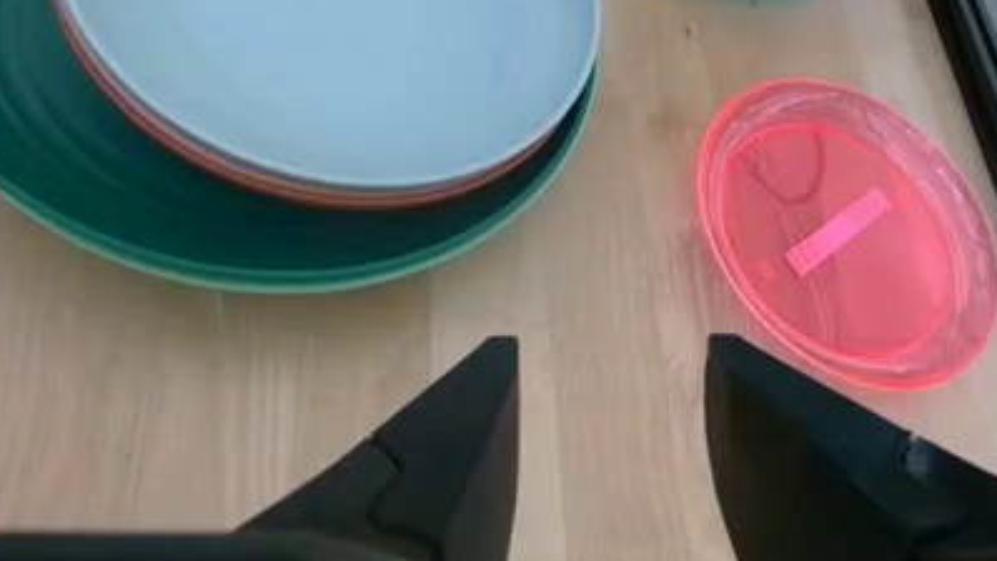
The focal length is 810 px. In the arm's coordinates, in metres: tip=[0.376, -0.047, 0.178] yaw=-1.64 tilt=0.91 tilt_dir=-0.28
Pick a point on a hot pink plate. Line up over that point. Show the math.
Hot pink plate: at (845, 224)
Going straight down, the gripper lands at: (414, 556)
Offset right in the picture: about 0.188 m
Offset up in the picture: about 0.150 m
Picture right, in the arm's axes = (cos(yaw), sin(yaw)) = (cos(-1.64), sin(-1.64)) = (-0.069, -0.998)
Picture up, in the arm's axes = (-sin(yaw), cos(yaw)) = (0.998, -0.069)
Move = offset right * picture right + offset up * picture up = 0.188 * (-0.069, -0.998) + 0.150 * (0.998, -0.069) = (0.137, -0.198) m
Target = tip + move = (0.376, -0.047) + (0.137, -0.198) = (0.513, -0.245) m
Distance to move = sqrt(0.137^2 + (-0.198)^2) = 0.241 m
Lined up before the move (within 0.02 m)? 0.241 >= 0.02, so no
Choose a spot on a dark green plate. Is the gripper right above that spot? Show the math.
Dark green plate: at (11, 98)
Going straight down, the gripper lands at: (414, 556)
Offset right in the picture: about -0.144 m
Offset up in the picture: about 0.125 m
Picture right, in the arm's axes = (cos(yaw), sin(yaw)) = (cos(-1.64), sin(-1.64)) = (-0.069, -0.998)
Picture up, in the arm's axes = (-sin(yaw), cos(yaw)) = (0.998, -0.069)
Move = offset right * picture right + offset up * picture up = -0.144 * (-0.069, -0.998) + 0.125 * (0.998, -0.069) = (0.135, 0.135) m
Target = tip + move = (0.376, -0.047) + (0.135, 0.135) = (0.511, 0.088) m
Distance to move = sqrt(0.135^2 + 0.135^2) = 0.191 m
Lined up (within 0.02 m)? 0.191 >= 0.02, so no
